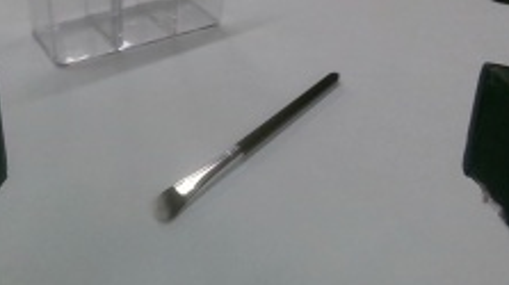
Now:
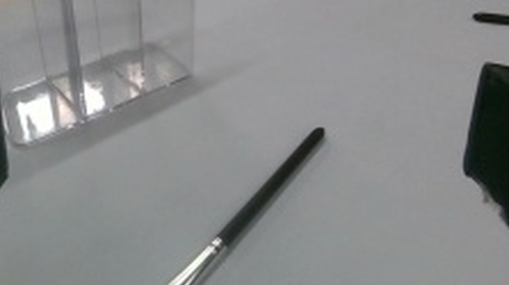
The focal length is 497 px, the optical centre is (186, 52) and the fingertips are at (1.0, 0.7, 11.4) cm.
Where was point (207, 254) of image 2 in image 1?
[226, 156]
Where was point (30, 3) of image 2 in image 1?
out of view
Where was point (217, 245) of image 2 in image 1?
[236, 150]
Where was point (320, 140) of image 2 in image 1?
[334, 82]
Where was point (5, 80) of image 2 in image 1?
[55, 6]
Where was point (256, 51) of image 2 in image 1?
[281, 10]
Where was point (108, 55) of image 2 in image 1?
[144, 2]
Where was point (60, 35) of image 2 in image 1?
out of view
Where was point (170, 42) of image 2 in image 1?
out of view
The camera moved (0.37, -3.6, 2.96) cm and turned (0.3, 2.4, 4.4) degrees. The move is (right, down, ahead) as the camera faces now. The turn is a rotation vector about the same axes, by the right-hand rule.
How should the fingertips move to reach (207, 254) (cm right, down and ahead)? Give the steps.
Match in image 1: (226, 156)
Lens distortion: small
Corrected for the turn = (226, 156) rotated by (-0.3, -2.4, -4.4) degrees = (213, 156)
Parallax in y = 156 − 254 = -98 px
Pixels from centre = 156 − 52 = 104 px
Depth = (focal length × move down − pixels from centre × move ahead) ÷ parallax = (497 × (-3.6) − 104 × 2.96) ÷ (-98) = (-1789.2 − 307.84) ÷ (-98) = -2097.04 ÷ (-98) = 21.4 cm
Right of the camera = (x − centre x) × depth ÷ focal length = (207 − 186) × 21.4 ÷ 497 = 0.9 cm
Down from the camera = (y − centre y) × depth ÷ focal length = (254 − 52) × 21.4 ÷ 497 = 8.7 cm
Offset = (right, down, depth) − fingertips = (0.9, 8.7, 21.4) − (1.0, 0.7, 11.4) = (-0.1, 8.0, 10.0) cm
Is that point where the fingertips would close? no
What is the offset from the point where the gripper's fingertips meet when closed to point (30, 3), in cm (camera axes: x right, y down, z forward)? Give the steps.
Match in image 1: out of view, so can't triangulate
Depth by eye ≈ 24.2 cm
Right of the camera = (x − centre x) × depth ÷ focal length = (30 − 186) × 24.2 ÷ 497 = -7.6 cm
Down from the camera = (y − centre y) × depth ÷ focal length = (3 − 52) × 24.2 ÷ 497 = -2.4 cm
Offset = (right, down, depth) − fingertips = (-7.6, -2.4, 24.2) − (1.0, 0.7, 11.4) = (-8.6, -3.1, 12.8) cm
Is that point where the fingertips would close? no
